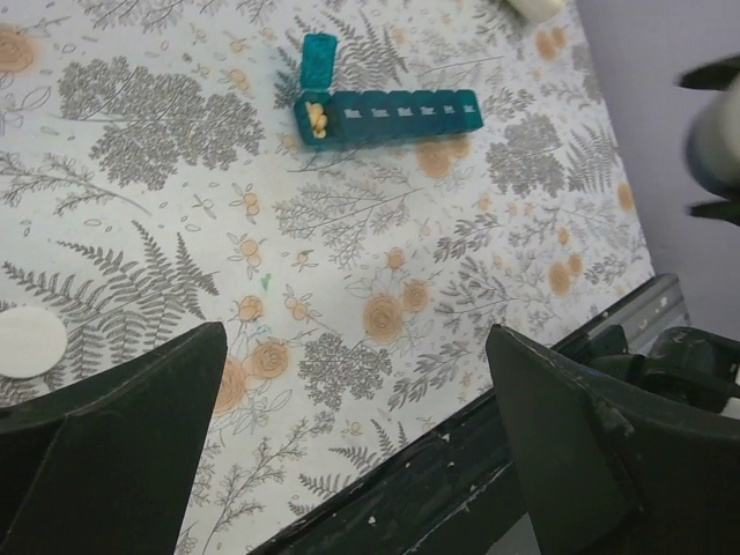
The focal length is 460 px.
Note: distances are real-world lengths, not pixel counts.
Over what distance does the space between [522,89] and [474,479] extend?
1.440 ft

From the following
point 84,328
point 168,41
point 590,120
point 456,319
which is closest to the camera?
point 84,328

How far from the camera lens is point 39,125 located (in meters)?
0.268

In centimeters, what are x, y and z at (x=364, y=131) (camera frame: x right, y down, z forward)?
(0.3, -12.3, 37.2)

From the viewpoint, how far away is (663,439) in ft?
0.210

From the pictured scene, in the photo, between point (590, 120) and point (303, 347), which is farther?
point (590, 120)

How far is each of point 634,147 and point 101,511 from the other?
0.777m

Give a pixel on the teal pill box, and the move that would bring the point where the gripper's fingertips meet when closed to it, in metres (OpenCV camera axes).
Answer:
[386,116], offset (0.023, -0.159, 0.237)

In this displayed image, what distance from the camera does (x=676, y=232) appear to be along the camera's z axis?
666 millimetres

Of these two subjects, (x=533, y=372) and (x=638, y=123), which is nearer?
(x=533, y=372)

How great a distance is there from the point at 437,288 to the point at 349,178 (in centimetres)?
13.0

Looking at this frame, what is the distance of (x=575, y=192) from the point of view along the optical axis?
22.54 inches

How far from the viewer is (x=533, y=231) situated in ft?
1.690

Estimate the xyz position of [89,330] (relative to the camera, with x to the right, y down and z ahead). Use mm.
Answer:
(-162, 29, 269)

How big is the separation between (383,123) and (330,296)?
0.154 meters

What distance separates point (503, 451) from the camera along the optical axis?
0.445m

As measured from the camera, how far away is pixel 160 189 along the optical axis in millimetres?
301

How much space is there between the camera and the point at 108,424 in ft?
0.268
